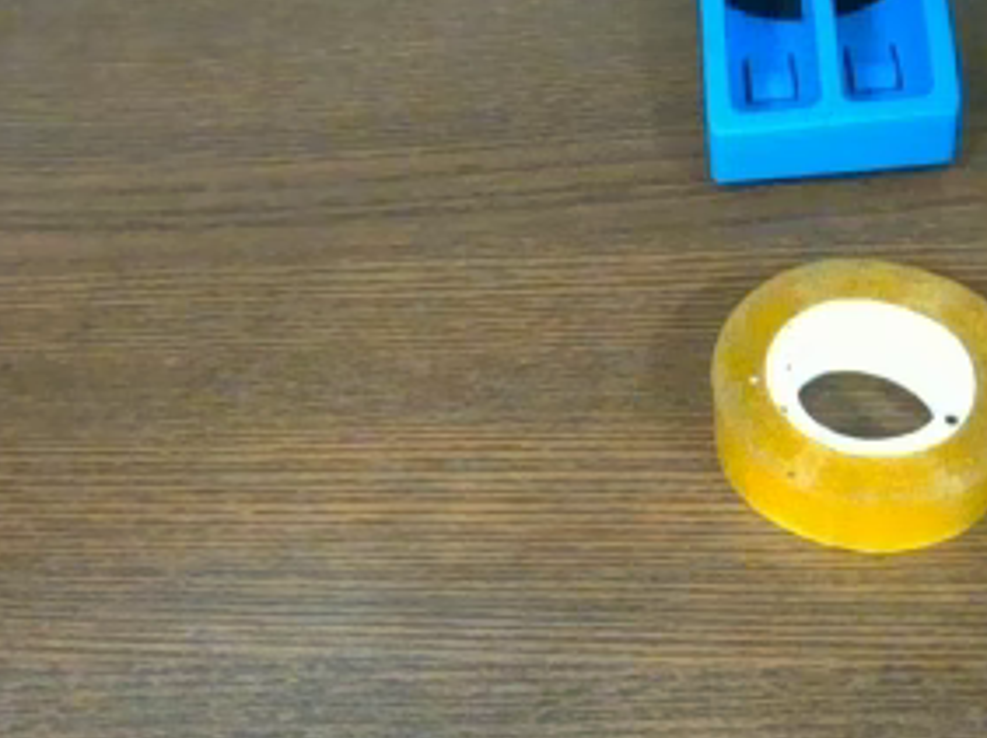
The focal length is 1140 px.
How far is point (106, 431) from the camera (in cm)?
23.9
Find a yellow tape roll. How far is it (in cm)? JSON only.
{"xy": [887, 494], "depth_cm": 19.5}
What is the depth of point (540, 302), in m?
0.243
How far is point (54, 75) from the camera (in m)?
0.297
